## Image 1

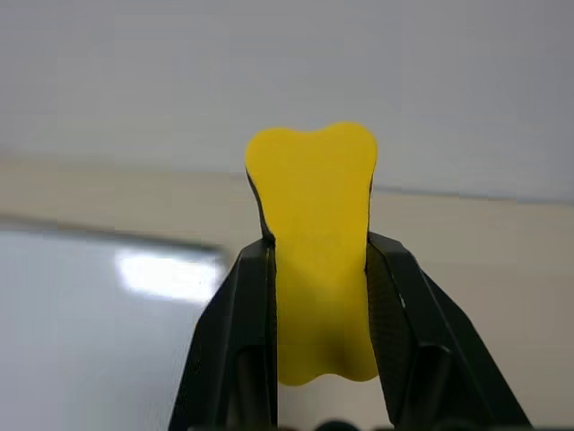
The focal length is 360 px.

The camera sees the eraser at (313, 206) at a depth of 95 mm.
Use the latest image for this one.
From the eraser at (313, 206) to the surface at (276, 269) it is 19 mm.
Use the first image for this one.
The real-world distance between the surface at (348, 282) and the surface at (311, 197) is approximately 24 mm.
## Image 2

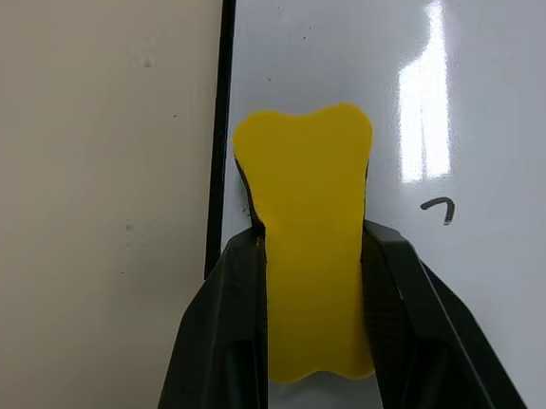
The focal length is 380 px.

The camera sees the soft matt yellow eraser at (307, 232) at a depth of 87 mm.
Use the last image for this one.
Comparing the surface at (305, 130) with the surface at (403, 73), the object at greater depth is the surface at (403, 73).
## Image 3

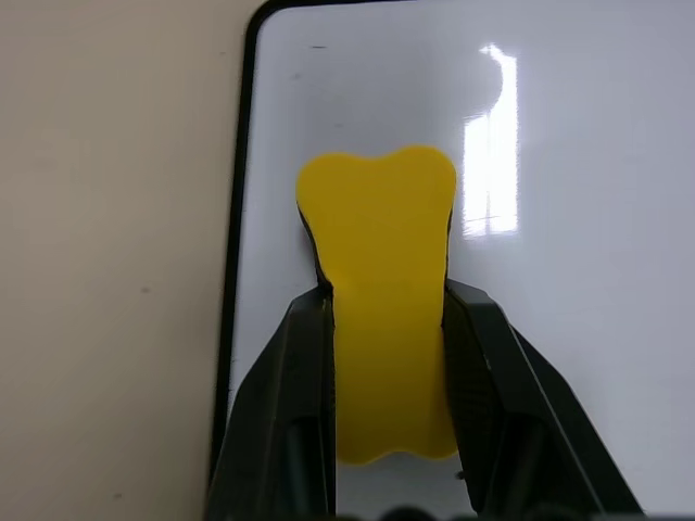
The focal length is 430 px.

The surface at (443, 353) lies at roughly 86 mm from the camera.
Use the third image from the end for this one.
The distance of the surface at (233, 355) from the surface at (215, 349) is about 4 mm.
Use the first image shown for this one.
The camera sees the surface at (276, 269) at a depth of 92 mm.
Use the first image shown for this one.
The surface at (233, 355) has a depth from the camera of 59 mm.
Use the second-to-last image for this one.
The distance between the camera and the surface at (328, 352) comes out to 87 mm.
